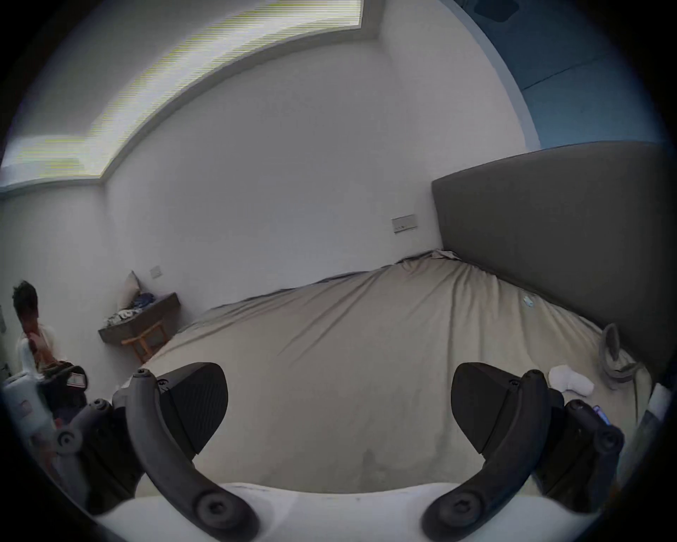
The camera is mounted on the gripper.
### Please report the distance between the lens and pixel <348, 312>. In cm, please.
87.4cm

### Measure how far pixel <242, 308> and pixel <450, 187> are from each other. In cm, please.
153.5cm

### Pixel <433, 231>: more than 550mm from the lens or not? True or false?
true

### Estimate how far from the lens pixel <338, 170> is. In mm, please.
1209mm

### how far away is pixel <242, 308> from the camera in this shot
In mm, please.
1289mm

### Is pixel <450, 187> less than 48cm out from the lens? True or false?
false

